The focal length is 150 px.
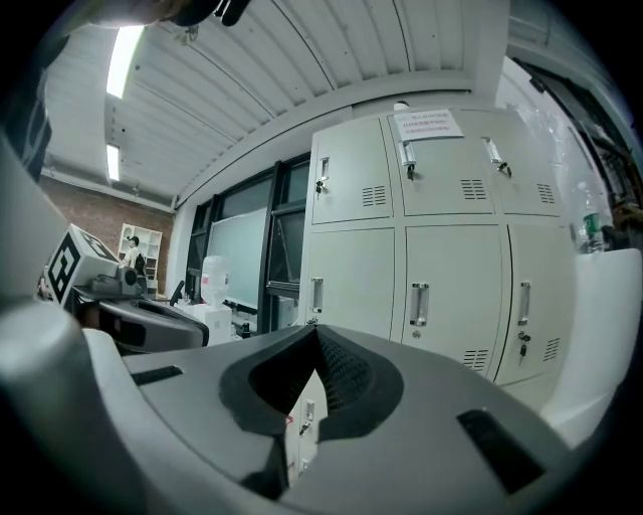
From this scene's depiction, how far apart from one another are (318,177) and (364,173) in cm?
17.0

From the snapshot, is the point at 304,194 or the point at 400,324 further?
the point at 304,194

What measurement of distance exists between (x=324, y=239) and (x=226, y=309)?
1320 mm

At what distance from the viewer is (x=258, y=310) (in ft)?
4.884

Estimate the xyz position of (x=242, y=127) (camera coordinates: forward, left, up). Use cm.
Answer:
(145.2, 94.6, 155.2)

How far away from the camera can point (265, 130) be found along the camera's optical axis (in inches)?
58.36

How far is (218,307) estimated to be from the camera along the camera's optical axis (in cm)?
123.2

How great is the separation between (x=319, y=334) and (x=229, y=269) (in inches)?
62.93

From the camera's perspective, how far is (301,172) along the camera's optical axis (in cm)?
176.7

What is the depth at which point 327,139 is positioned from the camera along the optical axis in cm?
54.4

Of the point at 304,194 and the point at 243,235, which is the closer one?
the point at 304,194

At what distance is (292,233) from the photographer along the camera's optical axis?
160.1cm

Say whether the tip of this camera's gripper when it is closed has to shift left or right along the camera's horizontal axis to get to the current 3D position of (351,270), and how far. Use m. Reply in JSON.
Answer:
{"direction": "right", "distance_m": 0.100}

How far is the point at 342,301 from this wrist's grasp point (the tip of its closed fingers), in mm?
339

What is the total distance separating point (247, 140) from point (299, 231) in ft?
4.829

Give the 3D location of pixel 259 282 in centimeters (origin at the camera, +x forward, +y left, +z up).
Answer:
(153.3, 62.6, -31.9)

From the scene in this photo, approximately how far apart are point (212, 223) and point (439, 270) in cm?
331.9

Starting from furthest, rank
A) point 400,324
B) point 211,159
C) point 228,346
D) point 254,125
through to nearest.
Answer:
point 211,159
point 254,125
point 400,324
point 228,346

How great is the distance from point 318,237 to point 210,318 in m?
1.295

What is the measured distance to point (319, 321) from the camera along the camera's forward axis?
446 mm

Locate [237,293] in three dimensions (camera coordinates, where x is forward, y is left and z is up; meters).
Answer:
(1.876, 1.099, -0.557)

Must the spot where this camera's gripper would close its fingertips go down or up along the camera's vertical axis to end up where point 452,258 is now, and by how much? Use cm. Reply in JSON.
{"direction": "up", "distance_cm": 3.8}

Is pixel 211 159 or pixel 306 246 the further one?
pixel 211 159

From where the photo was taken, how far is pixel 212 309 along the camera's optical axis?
1.161 m

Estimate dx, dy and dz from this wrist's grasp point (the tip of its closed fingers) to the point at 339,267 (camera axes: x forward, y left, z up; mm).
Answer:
(339, -67, 9)

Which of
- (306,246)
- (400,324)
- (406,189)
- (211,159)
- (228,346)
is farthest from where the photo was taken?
(211,159)

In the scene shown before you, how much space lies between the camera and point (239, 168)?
191.1cm
